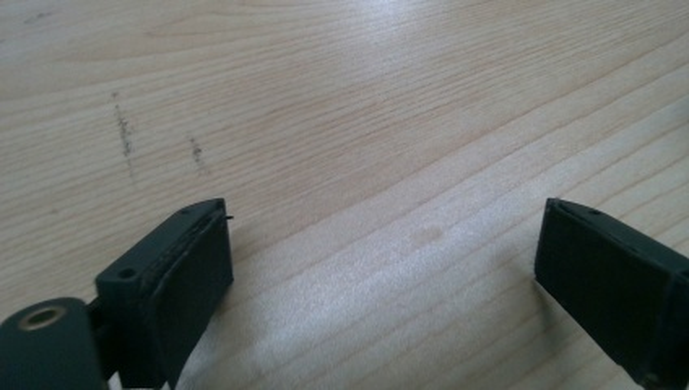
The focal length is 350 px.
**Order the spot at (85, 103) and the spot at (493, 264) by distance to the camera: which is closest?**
The spot at (493, 264)

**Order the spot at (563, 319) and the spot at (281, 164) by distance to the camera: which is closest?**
The spot at (563, 319)

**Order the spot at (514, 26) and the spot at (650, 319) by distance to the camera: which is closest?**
The spot at (650, 319)

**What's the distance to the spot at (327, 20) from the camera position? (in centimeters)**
Around 14.6 cm

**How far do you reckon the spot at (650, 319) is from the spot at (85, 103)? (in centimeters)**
Around 16.9 cm

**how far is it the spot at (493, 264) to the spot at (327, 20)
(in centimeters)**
Around 11.4 cm

